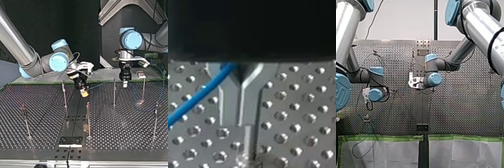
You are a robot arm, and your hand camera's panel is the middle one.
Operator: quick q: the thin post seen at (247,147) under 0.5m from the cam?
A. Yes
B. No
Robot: A
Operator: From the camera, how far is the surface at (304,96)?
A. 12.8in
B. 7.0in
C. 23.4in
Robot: A
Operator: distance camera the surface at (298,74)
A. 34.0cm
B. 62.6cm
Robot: A
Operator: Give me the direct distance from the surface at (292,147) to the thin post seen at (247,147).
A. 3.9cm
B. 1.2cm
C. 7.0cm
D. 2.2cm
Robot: A
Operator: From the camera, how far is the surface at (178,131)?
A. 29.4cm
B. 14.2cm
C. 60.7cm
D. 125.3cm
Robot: A
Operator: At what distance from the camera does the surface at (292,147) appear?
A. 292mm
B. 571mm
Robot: A
